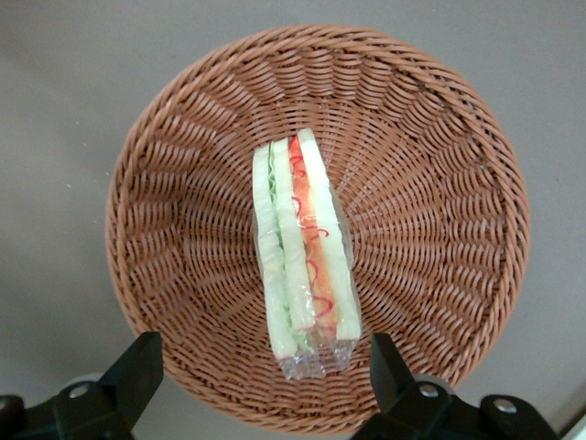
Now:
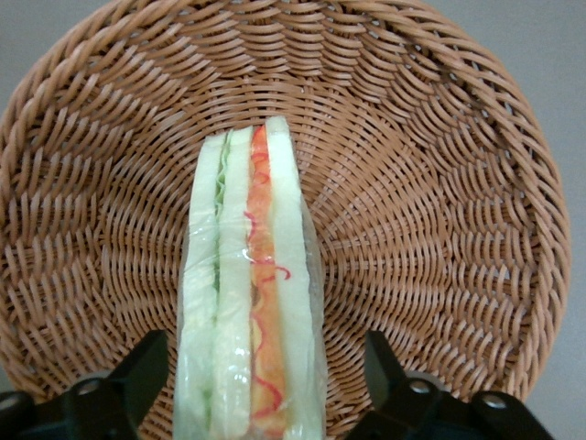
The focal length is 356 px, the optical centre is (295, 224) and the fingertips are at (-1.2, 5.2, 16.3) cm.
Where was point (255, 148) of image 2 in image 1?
[292, 153]
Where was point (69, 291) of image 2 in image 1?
[165, 273]
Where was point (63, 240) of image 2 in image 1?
[159, 235]
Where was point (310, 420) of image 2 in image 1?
[350, 314]
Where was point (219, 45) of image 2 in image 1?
[259, 83]
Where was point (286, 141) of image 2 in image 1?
[314, 146]
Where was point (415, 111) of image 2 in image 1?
[404, 112]
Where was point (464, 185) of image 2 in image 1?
[448, 162]
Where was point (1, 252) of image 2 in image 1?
[124, 245]
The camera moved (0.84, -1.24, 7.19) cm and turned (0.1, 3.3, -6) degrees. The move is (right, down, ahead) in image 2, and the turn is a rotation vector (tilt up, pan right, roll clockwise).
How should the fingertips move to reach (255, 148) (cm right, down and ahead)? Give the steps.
Match in image 1: (292, 153)
Lens distortion: small
Corrected for the turn = (292, 153) rotated by (-0.1, -3.3, 6) degrees = (279, 153)
Shift in x = 279 - 255 = 24 px
Pixels from centre = 279 - 295 = -16 px
Depth = (focal length * move right - pixels from centre * move ahead) / shift = (356 * 0.84 - (-16) * 7.19) / 24 = (299.04 - (-115.04)) / 24 = 414.08 / 24 = 17.3 cm
Right of the camera = (x - centre x) * depth / focal length = (255 - 295) * 17.3 / 356 = -1.9 cm
Down from the camera = (y - centre y) * depth / focal length = (148 - 224) * 17.3 / 356 = -3.7 cm
Offset = (right, down, depth) - fingertips = (-1.9, -3.7, 17.3) - (-1.2, 5.2, 16.3) = (-0.7, -8.9, 1.0) cm
Would the fingertips close on that exact spot? no
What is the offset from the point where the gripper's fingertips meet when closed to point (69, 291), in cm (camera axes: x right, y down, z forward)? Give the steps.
Match in image 1: (165, 273)
Lens distortion: small
Corrected for the turn = (165, 273) rotated by (-0.1, -3.3, 6) degrees = (137, 260)
Shift in x = 137 - 69 = 68 px
Pixels from centre = 137 - 295 = -158 px
Depth = (focal length * move right - pixels from centre * move ahead) / shift = (356 * 0.84 - (-158) * 7.19) / 68 = (299.04 - (-1136.02)) / 68 = 1435.06 / 68 = 21.1 cm
Right of the camera = (x - centre x) * depth / focal length = (69 - 295) * 21.1 / 356 = -13.4 cm
Down from the camera = (y - centre y) * depth / focal length = (291 - 224) * 21.1 / 356 = 4.0 cm
Offset = (right, down, depth) - fingertips = (-13.4, 4.0, 21.1) - (-1.2, 5.2, 16.3) = (-12.2, -1.2, 4.8) cm
Would the fingertips close on that exact spot? no
